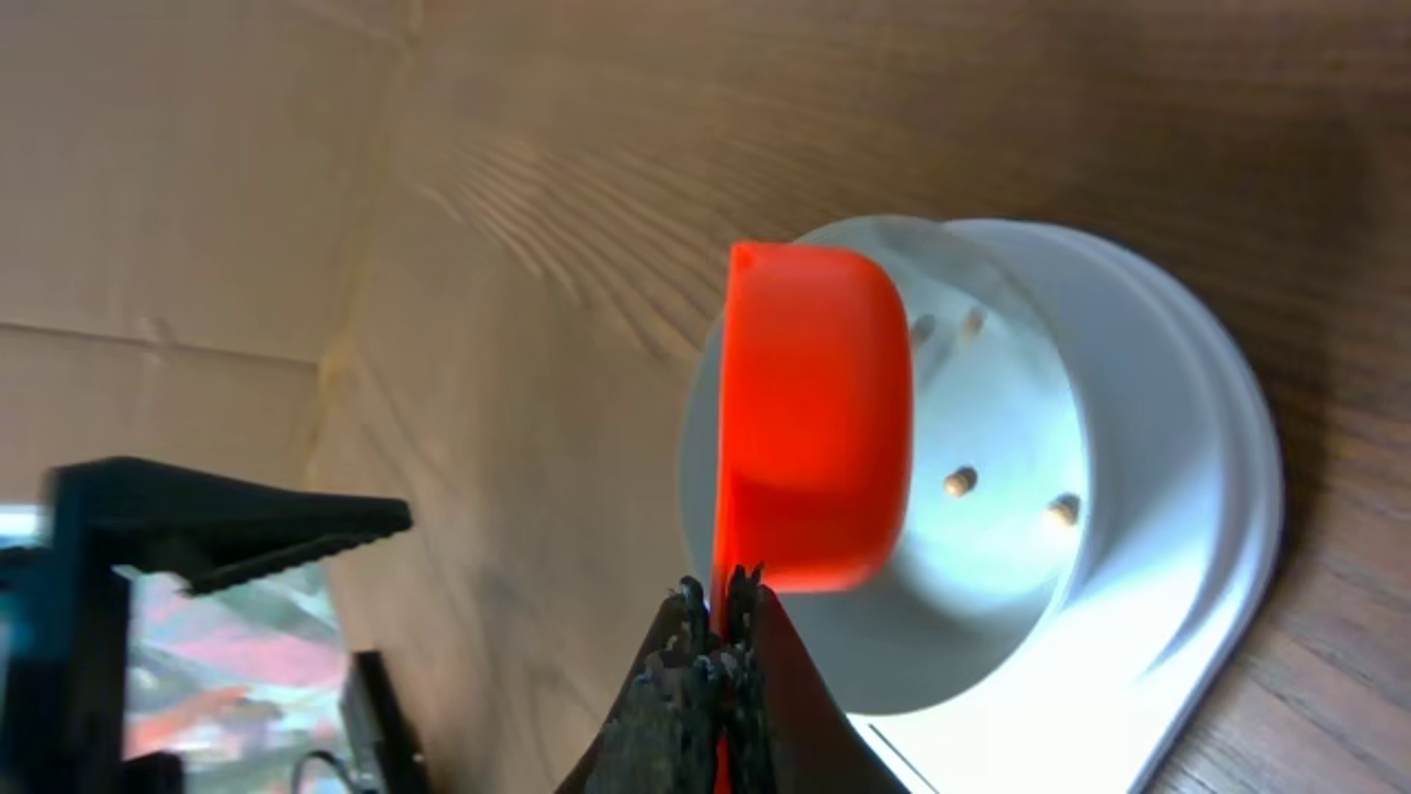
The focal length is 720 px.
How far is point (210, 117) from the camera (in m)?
0.705
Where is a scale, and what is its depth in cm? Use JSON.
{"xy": [1021, 653], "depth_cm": 13.4}
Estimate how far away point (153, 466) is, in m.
0.201
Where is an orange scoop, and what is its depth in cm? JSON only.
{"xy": [816, 362], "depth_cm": 11.0}
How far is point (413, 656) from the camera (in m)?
0.576
